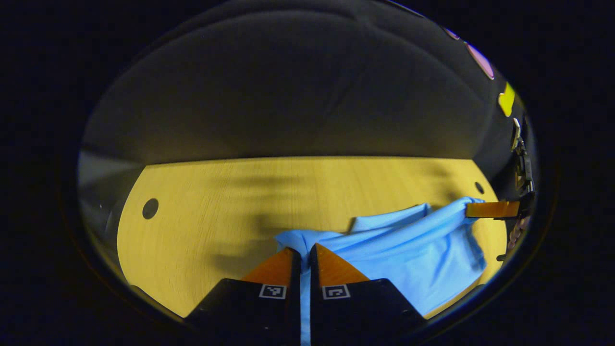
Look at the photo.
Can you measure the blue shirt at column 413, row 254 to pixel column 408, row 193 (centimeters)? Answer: The actual distance between the blue shirt at column 413, row 254 and pixel column 408, row 193 is close to 12.6cm.
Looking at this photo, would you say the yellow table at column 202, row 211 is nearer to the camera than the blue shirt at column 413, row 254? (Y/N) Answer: N
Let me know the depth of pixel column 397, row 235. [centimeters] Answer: From where the picture was taken, pixel column 397, row 235 is about 15.6cm away.
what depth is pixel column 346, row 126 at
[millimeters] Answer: From where the picture was taken, pixel column 346, row 126 is about 195mm away.
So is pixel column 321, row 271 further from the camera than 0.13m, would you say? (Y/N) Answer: N
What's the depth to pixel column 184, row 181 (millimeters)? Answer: Pixel column 184, row 181 is at a depth of 218mm.
